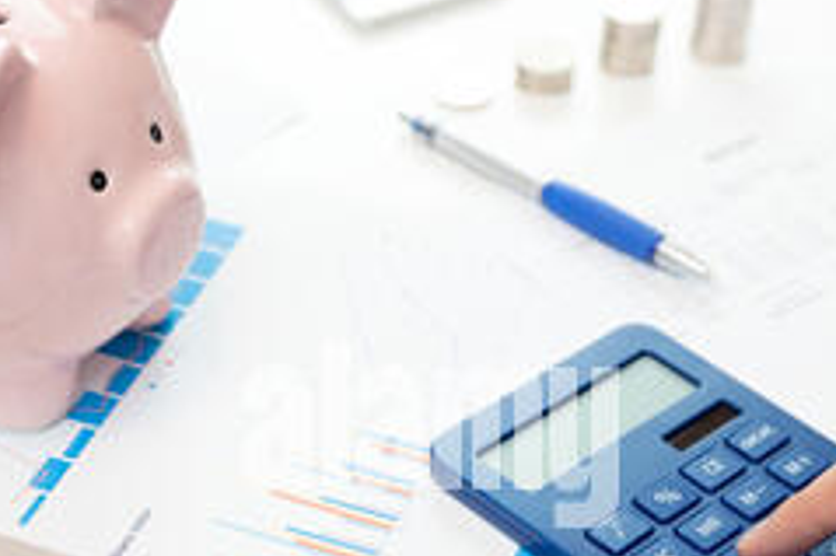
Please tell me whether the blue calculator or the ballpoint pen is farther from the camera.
The ballpoint pen

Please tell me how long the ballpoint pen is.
Approximately 118 mm

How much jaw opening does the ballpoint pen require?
Approximately 12 mm

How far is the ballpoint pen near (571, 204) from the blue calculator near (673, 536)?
Approximately 161 mm

